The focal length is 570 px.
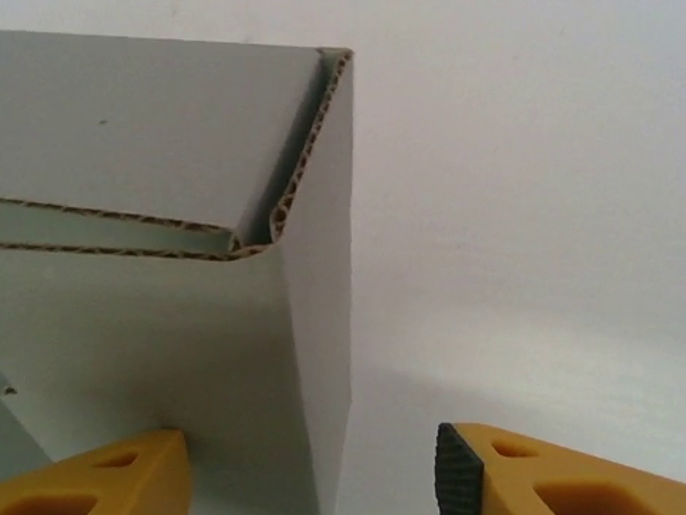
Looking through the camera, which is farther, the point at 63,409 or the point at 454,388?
the point at 454,388

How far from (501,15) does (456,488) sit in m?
0.173

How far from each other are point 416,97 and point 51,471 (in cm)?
16.9

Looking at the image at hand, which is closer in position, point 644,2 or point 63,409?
point 63,409

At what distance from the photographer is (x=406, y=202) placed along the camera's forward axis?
19.9 centimetres

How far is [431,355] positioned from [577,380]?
0.045 meters

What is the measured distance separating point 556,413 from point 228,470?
12.0cm

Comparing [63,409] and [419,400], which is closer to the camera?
[63,409]

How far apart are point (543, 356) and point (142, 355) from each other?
14.3 centimetres

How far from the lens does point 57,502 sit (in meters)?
0.072

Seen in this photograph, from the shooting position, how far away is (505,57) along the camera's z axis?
20.3 cm

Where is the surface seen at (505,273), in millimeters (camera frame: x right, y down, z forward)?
(53, 5, 190)

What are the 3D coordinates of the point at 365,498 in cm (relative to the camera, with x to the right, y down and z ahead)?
(0.7, 7.7, 18.5)

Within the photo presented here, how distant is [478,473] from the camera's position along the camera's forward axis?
0.081 m

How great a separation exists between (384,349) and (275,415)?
0.111 metres

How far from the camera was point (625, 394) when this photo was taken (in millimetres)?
179

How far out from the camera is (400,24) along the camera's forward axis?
211mm

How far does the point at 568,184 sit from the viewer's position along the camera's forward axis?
19.2cm

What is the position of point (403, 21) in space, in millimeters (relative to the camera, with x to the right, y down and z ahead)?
(23, -88, 211)

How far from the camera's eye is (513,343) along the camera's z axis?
7.33 inches

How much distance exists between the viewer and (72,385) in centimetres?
8.0
